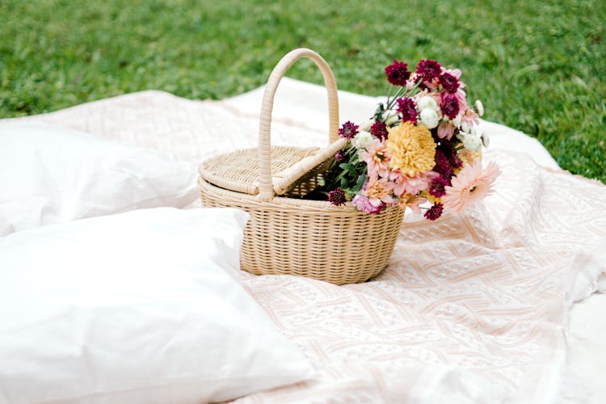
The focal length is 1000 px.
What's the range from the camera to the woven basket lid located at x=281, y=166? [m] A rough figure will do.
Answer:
1.95 m
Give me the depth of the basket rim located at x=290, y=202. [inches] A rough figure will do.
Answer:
69 in
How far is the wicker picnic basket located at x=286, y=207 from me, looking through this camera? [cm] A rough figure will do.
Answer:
177 cm
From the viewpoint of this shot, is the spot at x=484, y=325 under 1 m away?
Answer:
no
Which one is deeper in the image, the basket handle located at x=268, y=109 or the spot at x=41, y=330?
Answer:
the basket handle located at x=268, y=109
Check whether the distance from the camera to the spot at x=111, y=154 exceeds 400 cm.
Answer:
no
